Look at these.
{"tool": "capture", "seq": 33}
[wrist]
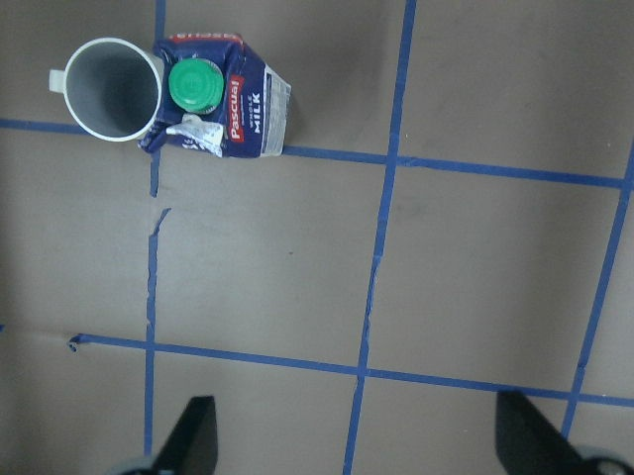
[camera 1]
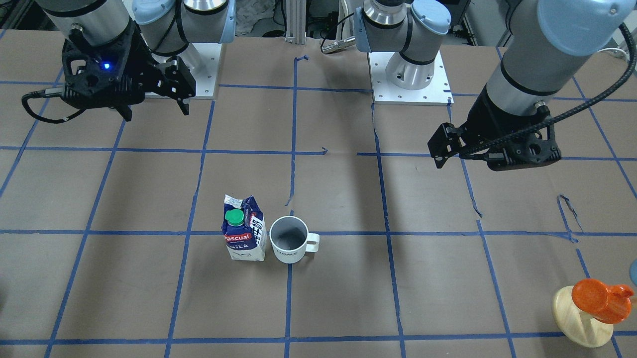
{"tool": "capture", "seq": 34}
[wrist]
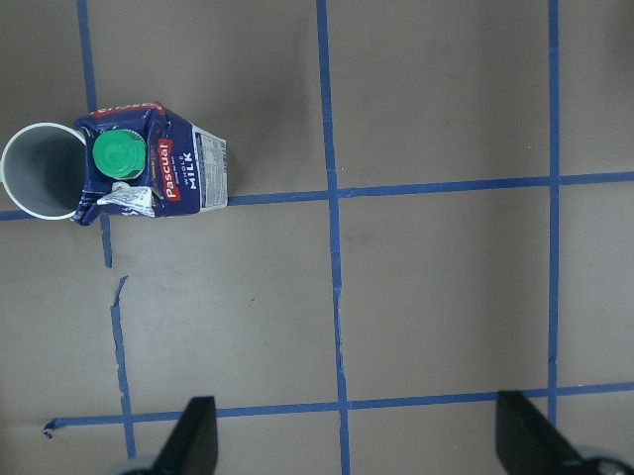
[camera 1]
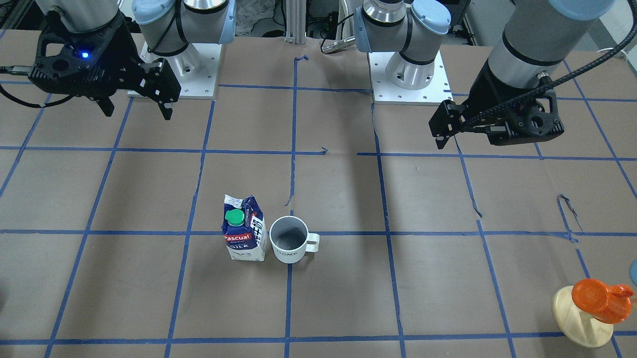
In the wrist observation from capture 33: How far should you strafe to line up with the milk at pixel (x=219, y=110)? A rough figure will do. 7 centimetres left
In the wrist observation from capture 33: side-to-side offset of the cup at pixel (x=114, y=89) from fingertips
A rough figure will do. 21 centimetres left
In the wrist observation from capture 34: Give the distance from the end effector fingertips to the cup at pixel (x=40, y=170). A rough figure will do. 41 centimetres
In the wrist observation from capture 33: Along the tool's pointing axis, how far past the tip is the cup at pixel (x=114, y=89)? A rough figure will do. 31 centimetres
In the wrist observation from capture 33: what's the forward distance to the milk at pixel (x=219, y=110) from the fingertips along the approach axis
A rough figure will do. 13 centimetres
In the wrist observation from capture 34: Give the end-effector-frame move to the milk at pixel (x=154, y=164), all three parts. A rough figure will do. 12 centimetres left, 9 centimetres up and 15 centimetres forward
